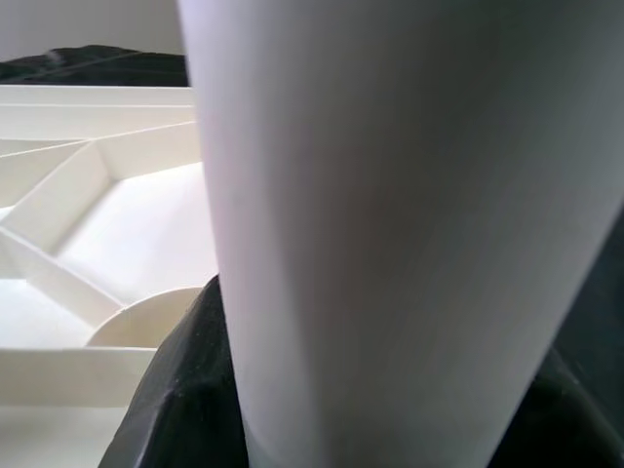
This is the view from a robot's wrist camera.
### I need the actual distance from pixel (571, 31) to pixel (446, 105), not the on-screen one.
Straight line: 1.4 cm.

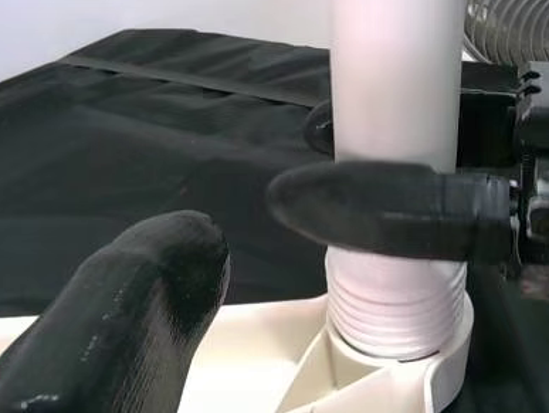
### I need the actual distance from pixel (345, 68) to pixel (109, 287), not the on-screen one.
Straight line: 10.7 cm.

